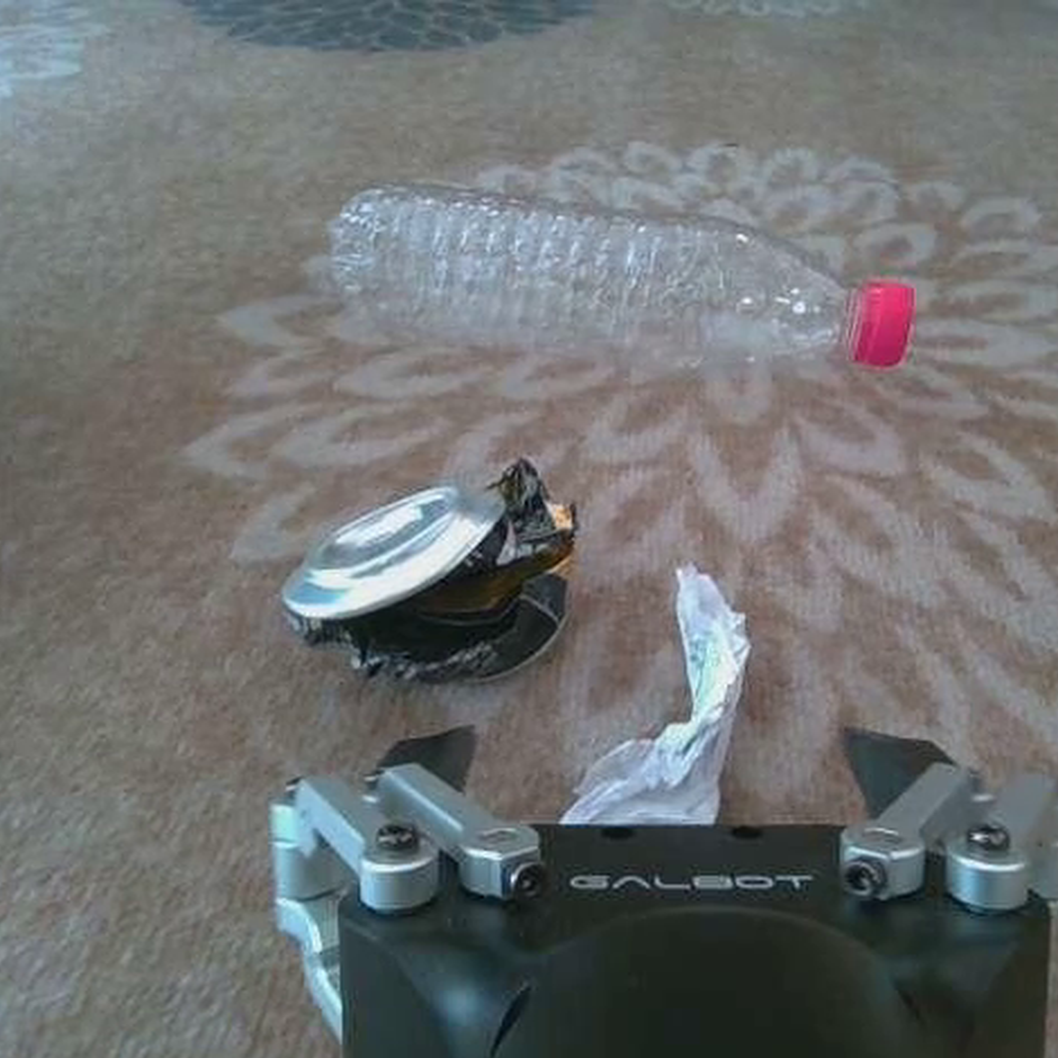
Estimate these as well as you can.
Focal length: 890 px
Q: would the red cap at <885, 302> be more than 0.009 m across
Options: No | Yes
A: Yes
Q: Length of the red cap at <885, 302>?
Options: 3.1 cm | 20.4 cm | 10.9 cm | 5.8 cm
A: 3.1 cm
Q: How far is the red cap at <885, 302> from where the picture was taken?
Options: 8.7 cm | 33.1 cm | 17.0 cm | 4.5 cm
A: 33.1 cm
